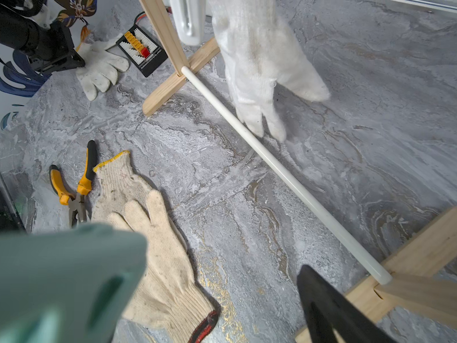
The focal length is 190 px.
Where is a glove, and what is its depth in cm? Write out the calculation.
Position in the image: (263, 55)
Edge pixels: (227, 82), (296, 40)
Size in pixels = √((296 - 227)² + (82 - 40)²) = 81 px
Real size ≈ 9.0 cm
Depth = focal length × real size / size in pixels = 190 × 9.0 / 81 = 21.1 cm
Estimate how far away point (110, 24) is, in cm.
53.9
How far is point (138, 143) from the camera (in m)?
0.376
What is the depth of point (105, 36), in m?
0.528
